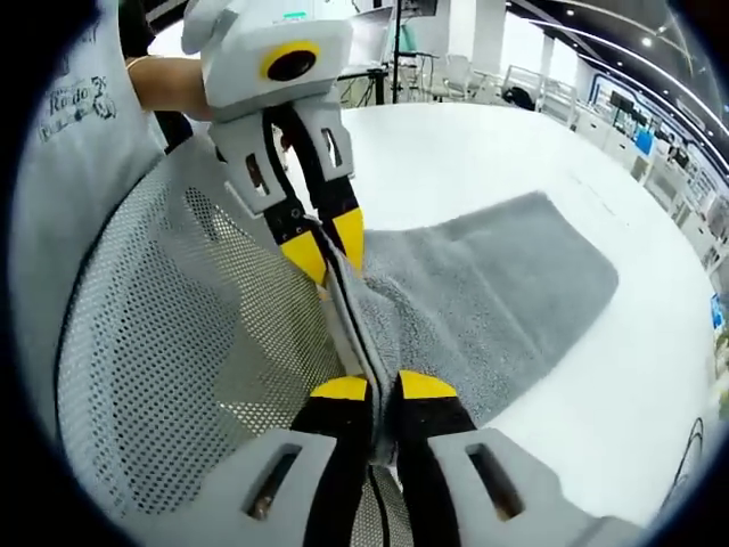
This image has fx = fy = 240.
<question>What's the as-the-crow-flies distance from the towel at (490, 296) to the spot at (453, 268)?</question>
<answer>Roughly 4.5 cm.</answer>
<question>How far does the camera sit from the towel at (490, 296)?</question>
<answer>The depth is 19.8 cm.</answer>
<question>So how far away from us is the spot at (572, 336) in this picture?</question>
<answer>Estimated at 17.6 cm.</answer>
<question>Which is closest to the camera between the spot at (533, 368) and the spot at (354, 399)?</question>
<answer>The spot at (354, 399) is nearer.</answer>
